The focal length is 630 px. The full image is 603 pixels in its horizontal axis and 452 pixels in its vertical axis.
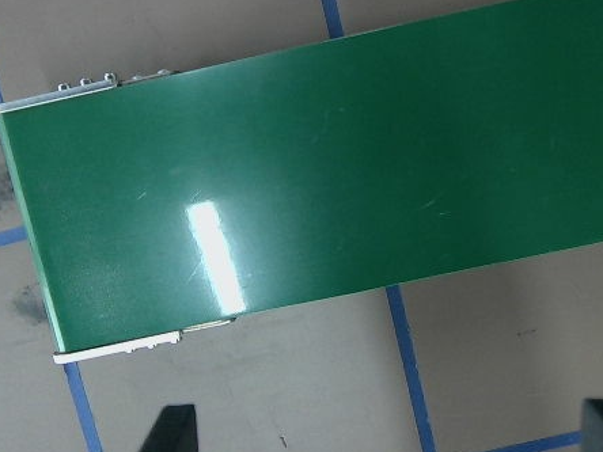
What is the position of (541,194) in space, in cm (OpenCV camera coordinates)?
(14.2, -1.8, 36.3)

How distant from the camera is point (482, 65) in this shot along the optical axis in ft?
1.165

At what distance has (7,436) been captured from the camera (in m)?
0.490

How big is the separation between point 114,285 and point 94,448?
0.542ft

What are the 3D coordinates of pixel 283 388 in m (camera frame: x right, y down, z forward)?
(-0.013, 0.118, 0.469)

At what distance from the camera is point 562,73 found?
35.2 centimetres

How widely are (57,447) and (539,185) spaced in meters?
0.393

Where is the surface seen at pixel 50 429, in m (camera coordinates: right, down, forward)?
(-0.185, 0.150, 0.487)

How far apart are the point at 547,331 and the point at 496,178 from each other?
0.480 feet

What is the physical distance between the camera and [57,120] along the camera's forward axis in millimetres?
377

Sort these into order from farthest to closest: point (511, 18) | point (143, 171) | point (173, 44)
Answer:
1. point (173, 44)
2. point (143, 171)
3. point (511, 18)

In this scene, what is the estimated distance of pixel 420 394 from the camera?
46.2 cm

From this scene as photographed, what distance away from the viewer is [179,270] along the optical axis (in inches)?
15.28

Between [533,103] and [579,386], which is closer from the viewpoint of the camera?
[533,103]

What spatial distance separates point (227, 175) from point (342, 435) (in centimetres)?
21.9

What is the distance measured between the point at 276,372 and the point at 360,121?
0.203 meters

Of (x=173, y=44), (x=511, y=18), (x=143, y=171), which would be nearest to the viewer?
(x=511, y=18)

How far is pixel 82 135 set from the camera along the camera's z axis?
1.240 feet

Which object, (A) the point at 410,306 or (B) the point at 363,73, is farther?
(A) the point at 410,306

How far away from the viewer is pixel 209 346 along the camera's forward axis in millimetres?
467

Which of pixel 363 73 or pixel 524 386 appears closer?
pixel 363 73

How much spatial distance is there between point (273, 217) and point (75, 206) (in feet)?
0.392

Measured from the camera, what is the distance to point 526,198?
1.195 ft
